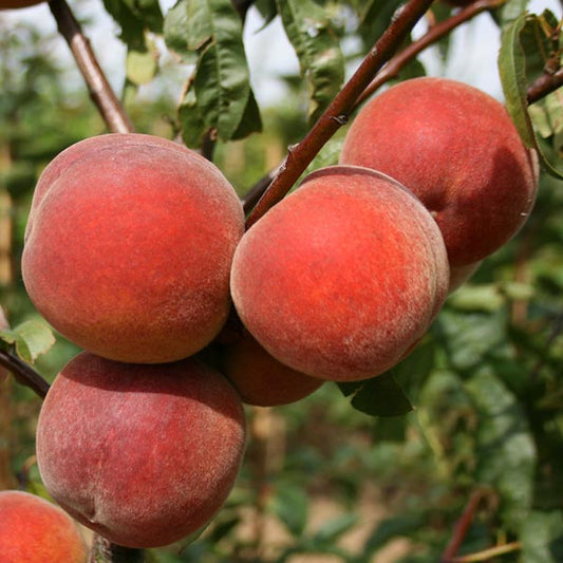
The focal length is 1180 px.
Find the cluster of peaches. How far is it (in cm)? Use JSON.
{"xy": [246, 294], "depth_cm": 38.5}
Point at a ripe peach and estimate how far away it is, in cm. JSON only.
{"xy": [132, 247], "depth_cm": 38.0}
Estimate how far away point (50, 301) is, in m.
0.385
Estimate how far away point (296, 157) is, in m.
0.384
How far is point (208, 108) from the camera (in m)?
0.467
